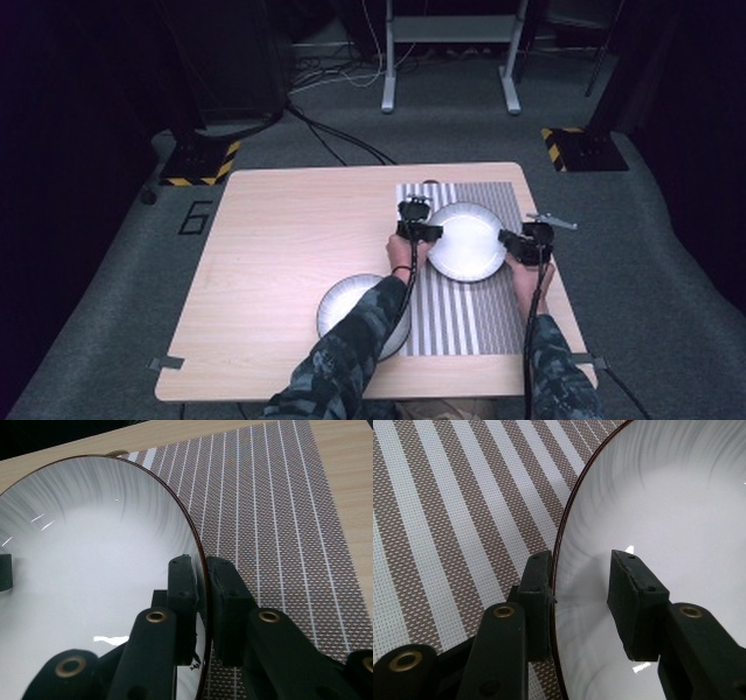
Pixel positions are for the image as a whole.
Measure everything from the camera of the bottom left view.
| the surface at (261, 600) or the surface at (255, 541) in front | The surface at (261, 600). |
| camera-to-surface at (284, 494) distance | 189 mm. |
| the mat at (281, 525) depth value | 173 mm. |
